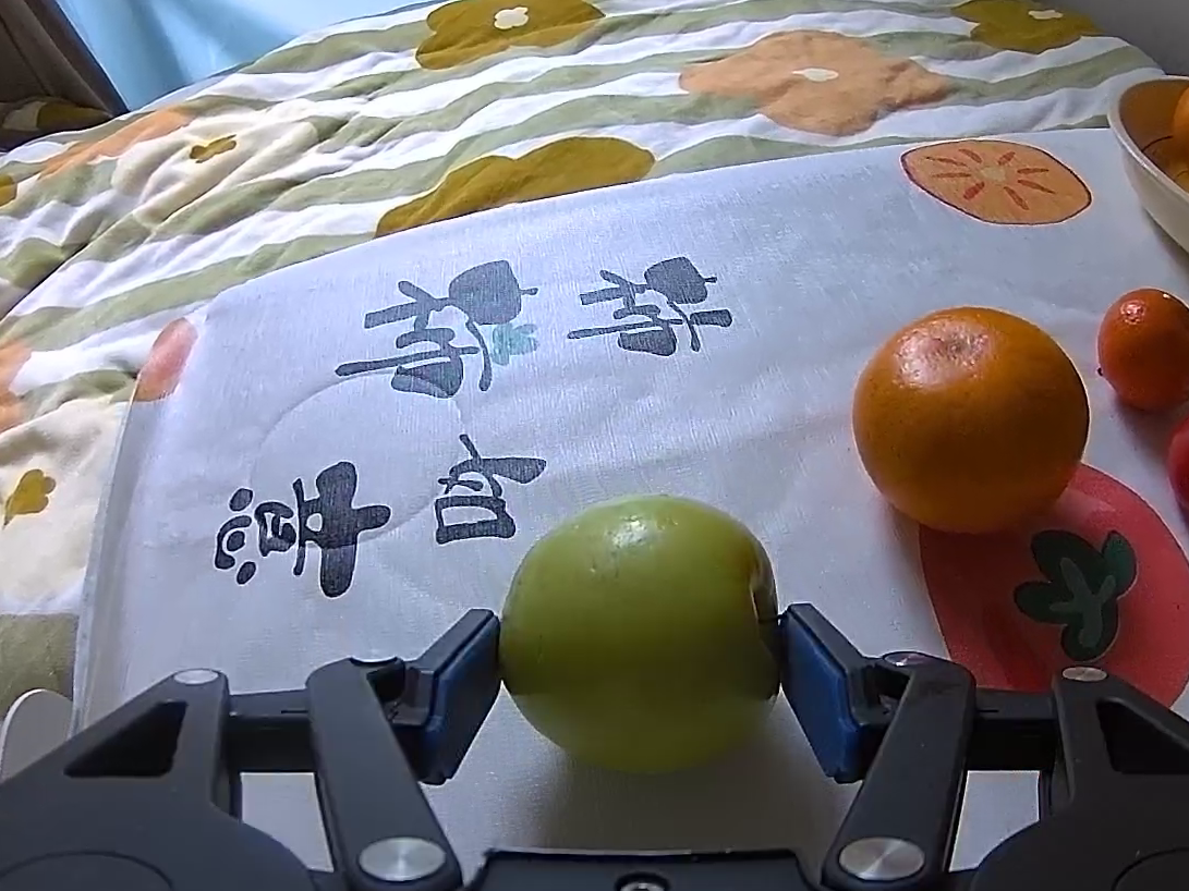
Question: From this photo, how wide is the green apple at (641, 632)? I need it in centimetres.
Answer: 4.7

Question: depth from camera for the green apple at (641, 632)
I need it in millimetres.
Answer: 126

